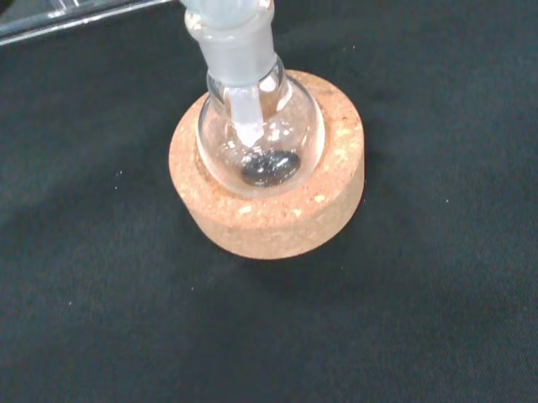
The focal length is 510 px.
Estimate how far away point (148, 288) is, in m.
0.21
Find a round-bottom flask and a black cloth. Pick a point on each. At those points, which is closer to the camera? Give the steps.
Round-bottom flask: at (262, 157), depth ~ 18.6 cm
Black cloth: at (126, 308), depth ~ 20.7 cm
Depths: 18.6 < 20.7
Closer: round-bottom flask
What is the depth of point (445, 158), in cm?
22.0
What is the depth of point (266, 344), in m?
0.19
